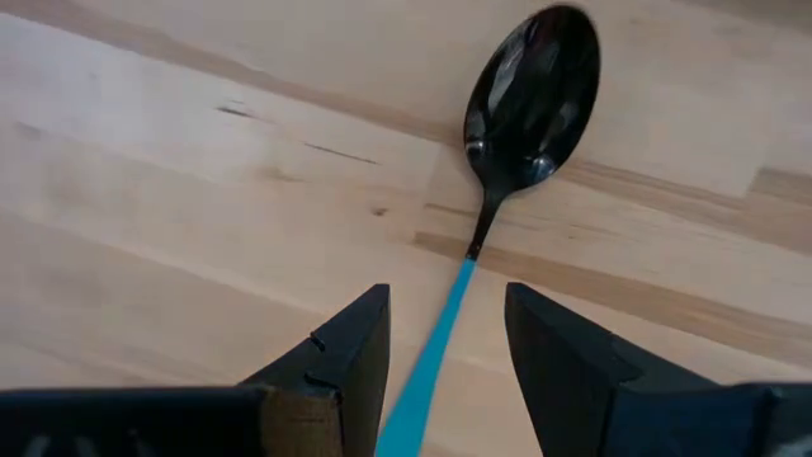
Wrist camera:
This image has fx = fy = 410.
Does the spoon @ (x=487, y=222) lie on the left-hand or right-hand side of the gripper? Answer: right
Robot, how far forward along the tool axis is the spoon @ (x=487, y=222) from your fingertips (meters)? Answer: around 0.061 m
